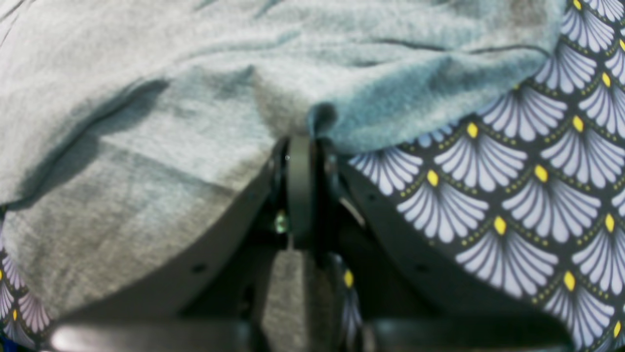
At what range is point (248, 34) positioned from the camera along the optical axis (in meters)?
0.144

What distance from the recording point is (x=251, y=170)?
0.400 feet

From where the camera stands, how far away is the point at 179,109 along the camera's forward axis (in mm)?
141

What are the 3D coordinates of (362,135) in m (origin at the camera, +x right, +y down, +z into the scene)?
(0.022, -0.019, 0.121)

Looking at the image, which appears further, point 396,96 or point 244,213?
point 396,96

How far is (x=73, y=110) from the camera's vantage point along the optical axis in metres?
0.142

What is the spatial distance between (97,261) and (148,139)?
6.5cm

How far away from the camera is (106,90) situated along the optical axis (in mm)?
143

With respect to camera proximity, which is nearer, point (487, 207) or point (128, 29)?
point (487, 207)

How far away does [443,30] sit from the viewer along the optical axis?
13.1 centimetres

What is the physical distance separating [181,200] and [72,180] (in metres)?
0.066

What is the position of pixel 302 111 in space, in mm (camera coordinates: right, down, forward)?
(-5, -28, 116)

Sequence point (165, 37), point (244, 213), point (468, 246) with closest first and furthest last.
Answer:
1. point (244, 213)
2. point (468, 246)
3. point (165, 37)

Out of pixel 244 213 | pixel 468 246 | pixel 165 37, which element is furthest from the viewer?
pixel 165 37

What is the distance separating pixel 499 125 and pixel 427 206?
5.1cm

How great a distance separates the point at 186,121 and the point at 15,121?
0.366ft

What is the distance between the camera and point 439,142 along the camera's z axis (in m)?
0.125

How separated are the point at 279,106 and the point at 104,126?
102 mm

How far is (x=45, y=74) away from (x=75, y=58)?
2.2 cm

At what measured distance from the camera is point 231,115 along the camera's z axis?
132mm

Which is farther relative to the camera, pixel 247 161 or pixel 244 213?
pixel 247 161

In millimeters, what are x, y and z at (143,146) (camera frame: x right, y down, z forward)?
(-89, -16, 139)

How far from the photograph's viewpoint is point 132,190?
0.135 meters
